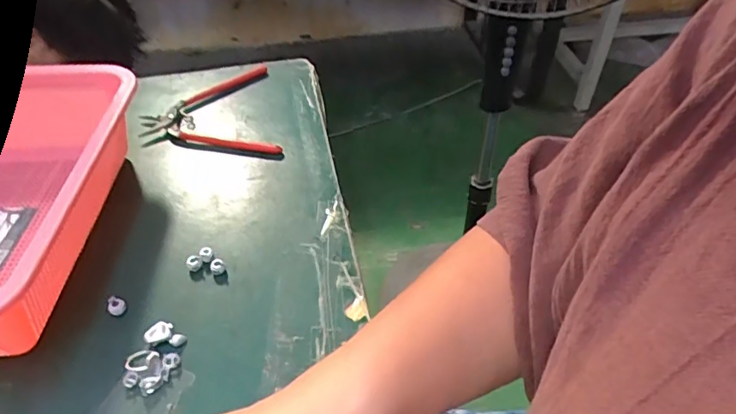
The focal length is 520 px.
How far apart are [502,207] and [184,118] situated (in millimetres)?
337

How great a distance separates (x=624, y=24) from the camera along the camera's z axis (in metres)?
1.97

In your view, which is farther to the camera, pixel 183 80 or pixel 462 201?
pixel 462 201

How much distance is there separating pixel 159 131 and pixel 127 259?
14.9cm

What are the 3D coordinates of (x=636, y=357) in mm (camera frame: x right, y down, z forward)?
(89, 50, 174)

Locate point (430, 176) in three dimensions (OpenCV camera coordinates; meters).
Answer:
(0.194, -0.093, 1.613)

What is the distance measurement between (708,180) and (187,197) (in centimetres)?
37.3

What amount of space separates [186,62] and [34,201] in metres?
1.65

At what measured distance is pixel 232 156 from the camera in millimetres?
471

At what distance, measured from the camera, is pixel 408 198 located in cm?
149.7

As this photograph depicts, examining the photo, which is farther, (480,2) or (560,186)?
(480,2)

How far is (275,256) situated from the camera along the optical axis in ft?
1.27

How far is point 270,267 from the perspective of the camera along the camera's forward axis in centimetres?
38.2

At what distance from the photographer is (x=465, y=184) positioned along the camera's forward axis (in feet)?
5.13

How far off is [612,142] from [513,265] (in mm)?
90

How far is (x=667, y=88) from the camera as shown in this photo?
21.2cm

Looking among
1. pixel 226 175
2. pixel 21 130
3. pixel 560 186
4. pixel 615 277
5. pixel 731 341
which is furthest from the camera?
pixel 21 130

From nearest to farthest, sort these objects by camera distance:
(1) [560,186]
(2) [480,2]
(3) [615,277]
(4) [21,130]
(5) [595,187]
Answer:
(3) [615,277] → (5) [595,187] → (1) [560,186] → (4) [21,130] → (2) [480,2]

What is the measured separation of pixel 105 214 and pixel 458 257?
0.29 m

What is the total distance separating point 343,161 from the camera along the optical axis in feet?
4.98

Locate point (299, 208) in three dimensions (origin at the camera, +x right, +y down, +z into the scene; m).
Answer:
(-0.055, 0.001, 0.425)

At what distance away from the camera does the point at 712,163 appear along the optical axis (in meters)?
0.17

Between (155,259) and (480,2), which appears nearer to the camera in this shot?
(155,259)
